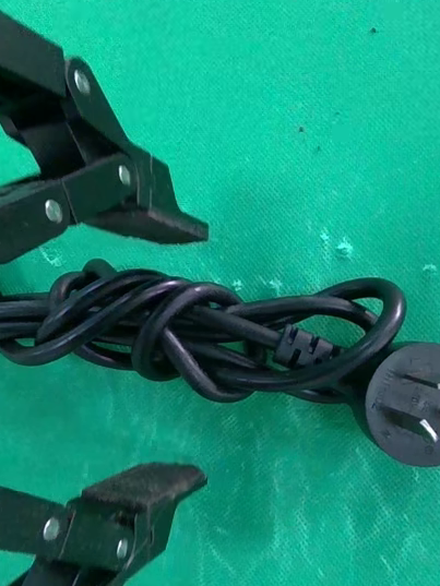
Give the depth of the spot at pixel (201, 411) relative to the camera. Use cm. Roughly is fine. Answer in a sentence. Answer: It's about 18 cm away.
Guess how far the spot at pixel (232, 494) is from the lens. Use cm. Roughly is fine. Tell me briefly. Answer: Roughly 18 cm.
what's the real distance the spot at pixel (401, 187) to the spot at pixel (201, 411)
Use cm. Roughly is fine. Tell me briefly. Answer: About 11 cm apart.
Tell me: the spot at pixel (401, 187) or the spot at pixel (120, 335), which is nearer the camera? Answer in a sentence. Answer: Pretty sure it's the spot at pixel (120, 335).
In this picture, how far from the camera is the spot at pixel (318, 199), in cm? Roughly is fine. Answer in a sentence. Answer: The depth is 19 cm.
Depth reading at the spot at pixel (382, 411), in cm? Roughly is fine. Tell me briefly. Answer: Maybe 13 cm.
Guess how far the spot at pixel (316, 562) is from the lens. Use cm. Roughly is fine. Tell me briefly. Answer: Maybe 17 cm.
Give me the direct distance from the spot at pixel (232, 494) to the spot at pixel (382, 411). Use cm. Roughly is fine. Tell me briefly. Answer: 7 cm
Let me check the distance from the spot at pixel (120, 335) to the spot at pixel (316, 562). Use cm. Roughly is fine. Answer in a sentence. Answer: It comes to 11 cm.
